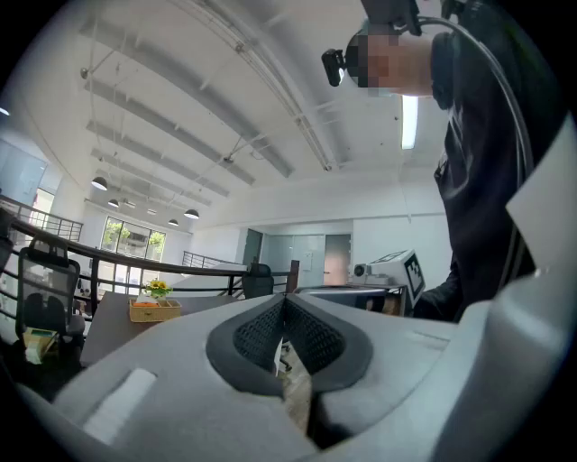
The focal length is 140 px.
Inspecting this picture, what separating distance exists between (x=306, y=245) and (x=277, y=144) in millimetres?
3417

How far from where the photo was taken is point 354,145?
2292 millimetres

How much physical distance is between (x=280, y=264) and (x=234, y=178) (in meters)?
3.56

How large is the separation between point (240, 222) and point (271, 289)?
121.84 inches

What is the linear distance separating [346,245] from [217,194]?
5.14 meters

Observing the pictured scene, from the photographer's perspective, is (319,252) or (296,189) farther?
(319,252)

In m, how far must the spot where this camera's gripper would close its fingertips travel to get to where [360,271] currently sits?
0.13

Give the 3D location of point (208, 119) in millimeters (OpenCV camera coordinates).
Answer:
(-1650, -2308, 2147)

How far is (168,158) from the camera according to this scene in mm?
3142

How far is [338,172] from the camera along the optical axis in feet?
9.51

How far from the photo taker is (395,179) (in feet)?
7.30

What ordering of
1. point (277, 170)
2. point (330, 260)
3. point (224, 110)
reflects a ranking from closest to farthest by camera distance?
point (224, 110), point (277, 170), point (330, 260)

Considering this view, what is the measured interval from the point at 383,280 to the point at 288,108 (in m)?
2.46

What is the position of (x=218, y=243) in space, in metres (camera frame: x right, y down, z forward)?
(-2.742, 0.536, 5.061)

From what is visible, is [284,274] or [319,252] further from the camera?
[319,252]

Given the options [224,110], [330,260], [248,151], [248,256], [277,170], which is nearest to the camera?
[224,110]

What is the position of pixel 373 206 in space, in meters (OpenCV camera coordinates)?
(1.654, -0.453, 2.348)

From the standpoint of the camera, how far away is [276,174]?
3812 millimetres

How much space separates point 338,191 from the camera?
9.278 ft

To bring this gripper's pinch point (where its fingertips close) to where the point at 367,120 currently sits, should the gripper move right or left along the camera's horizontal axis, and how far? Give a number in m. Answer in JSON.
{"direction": "right", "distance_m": 1.327}

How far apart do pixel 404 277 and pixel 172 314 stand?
3.581 ft

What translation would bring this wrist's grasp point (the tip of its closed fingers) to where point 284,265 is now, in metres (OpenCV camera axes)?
(-0.132, 1.331, 5.006)

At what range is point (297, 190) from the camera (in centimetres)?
345.2

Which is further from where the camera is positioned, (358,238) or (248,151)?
(248,151)

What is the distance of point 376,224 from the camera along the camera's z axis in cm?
226.1

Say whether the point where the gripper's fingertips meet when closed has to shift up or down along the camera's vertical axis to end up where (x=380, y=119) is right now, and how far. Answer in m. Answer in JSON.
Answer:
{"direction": "up", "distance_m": 1.877}

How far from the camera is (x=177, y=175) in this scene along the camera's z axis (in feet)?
12.39
